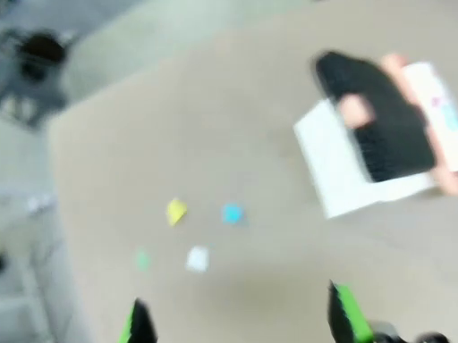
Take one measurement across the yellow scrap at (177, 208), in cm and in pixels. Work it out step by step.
True size ≈ 2.7 cm
Edges: (167, 219), (184, 202)
Size in the image = sqrt((184 - 167)^2 + (219 - 202)^2) = 24 px
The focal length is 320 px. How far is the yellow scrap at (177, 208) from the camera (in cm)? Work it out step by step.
Distance from the camera = focal length * true size / size in the image = 320 * 2.7 / 24 = 36.0 cm
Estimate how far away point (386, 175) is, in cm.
15.6
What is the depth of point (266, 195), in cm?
33.4
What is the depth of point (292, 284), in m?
0.33
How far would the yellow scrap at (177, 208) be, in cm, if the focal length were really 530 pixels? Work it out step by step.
Distance from the camera = focal length * true size / size in the image = 530 * 2.7 / 24 = 59.6 cm
